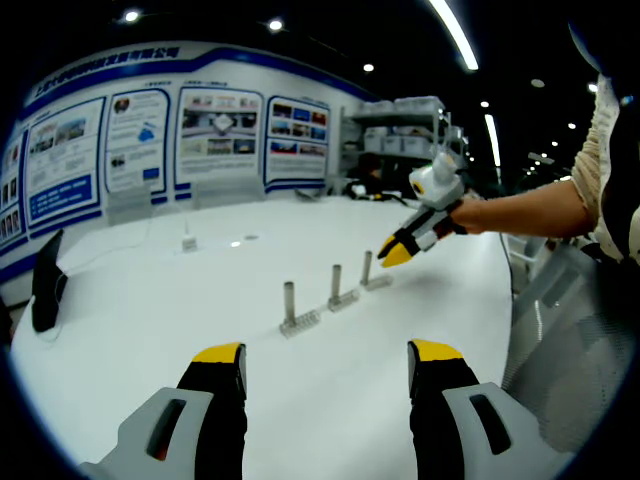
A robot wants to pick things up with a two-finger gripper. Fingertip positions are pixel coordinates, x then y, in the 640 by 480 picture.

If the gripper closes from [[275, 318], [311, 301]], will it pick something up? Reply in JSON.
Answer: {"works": true}

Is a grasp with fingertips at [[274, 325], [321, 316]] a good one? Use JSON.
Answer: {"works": false, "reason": "misses"}

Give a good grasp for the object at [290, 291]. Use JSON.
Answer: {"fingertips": [[282, 320], [301, 295]]}

